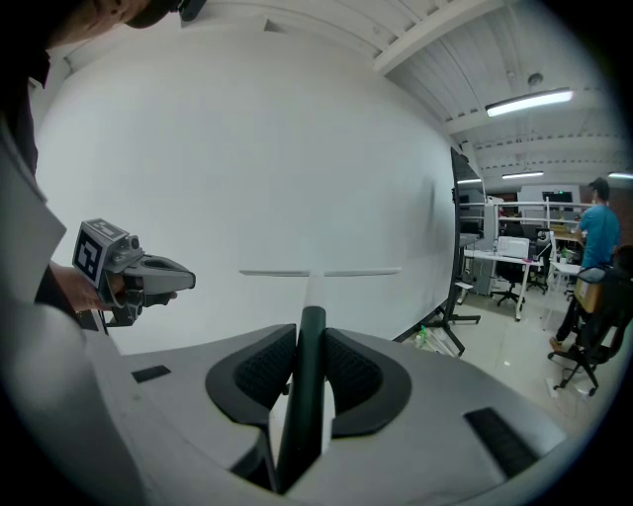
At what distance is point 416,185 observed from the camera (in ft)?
3.596

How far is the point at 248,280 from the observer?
0.655 meters

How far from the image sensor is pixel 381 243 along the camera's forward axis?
0.961m

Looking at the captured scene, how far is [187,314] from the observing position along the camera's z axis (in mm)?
543

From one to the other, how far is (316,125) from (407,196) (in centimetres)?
85.8

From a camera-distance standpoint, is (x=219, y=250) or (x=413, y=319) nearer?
(x=219, y=250)

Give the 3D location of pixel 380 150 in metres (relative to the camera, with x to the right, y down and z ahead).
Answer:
(0.455, -0.723, 0.894)

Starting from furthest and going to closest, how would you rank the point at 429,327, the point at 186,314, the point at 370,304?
1. the point at 429,327
2. the point at 370,304
3. the point at 186,314

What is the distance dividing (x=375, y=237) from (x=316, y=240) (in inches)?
16.66

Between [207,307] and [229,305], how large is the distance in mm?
110

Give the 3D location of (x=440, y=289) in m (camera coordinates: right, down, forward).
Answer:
(1.507, 0.448, 1.475)

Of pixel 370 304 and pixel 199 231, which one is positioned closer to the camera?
pixel 199 231

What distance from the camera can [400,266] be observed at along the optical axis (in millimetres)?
1071

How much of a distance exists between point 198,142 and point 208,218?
1.238ft

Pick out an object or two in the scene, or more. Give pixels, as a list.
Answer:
- blade (319, 273)
- dark handle (310, 386)

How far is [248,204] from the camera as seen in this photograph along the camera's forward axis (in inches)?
24.54

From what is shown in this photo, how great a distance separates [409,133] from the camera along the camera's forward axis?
1.034 m

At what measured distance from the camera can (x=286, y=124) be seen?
63.5 centimetres
